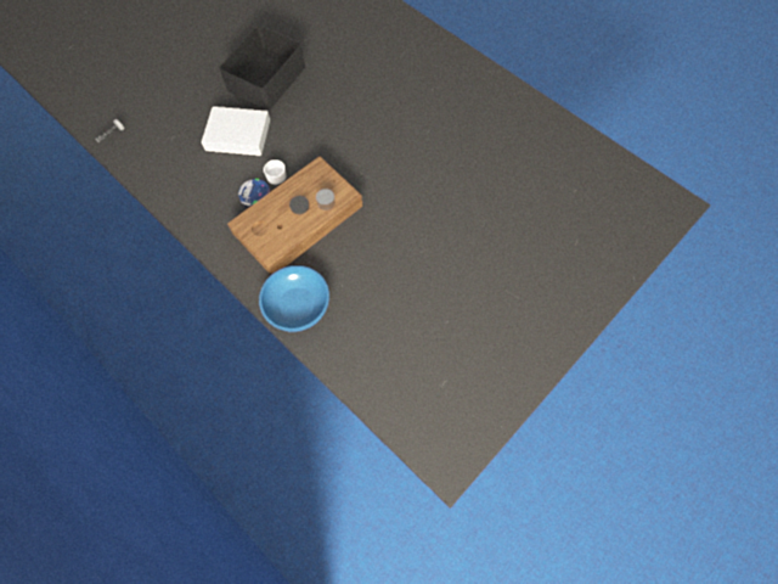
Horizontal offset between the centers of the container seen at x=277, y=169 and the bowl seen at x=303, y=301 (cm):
24.3 centimeters
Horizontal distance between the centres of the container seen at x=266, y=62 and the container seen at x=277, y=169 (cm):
22.4 centimeters
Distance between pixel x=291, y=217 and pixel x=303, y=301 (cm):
13.7 centimeters
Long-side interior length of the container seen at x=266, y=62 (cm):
12.0 centimeters
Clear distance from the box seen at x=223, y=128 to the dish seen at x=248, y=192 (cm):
5.7 centimeters
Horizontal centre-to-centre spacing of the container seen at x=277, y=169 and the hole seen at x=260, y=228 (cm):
12.3 centimeters
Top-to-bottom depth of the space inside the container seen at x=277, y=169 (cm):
1.6 centimeters
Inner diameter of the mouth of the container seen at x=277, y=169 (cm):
3.2 centimeters
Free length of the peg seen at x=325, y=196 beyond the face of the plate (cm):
1.7 centimeters
